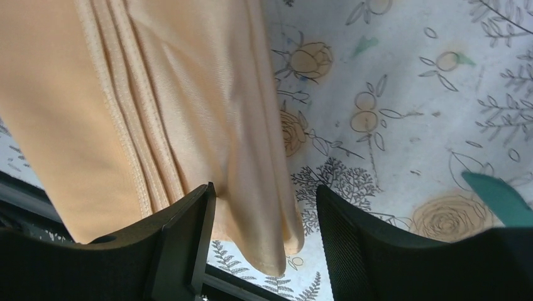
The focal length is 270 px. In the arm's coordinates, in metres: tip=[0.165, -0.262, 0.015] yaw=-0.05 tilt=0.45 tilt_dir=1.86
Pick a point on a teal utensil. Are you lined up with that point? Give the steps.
Teal utensil: pixel (498, 194)
Spot straight below the gripper: (263, 187)
Offset right in the image: about 0.120 m
Offset up in the image: about 0.005 m (measured in the arm's xy plane; from this camera angle, the point appears below the landing spot)
Image right, in the arm's axes = (cos(yaw), sin(yaw)) = (cos(-0.05), sin(-0.05)) = (0.999, -0.050)
Image up, in the arm's axes = (-sin(yaw), cos(yaw)) = (0.050, 0.999)
Move = offset right * image right + offset up * image up = 0.120 * (0.999, -0.050) + 0.005 * (0.050, 0.999) = (0.120, -0.001) m
Goal = tip + move = (0.165, -0.262) + (0.120, -0.001) = (0.285, -0.263) m
Distance to move = sqrt(0.120^2 + (-0.001)^2) = 0.120 m
Lined up (within 0.02 m)? 0.120 >= 0.02, so no
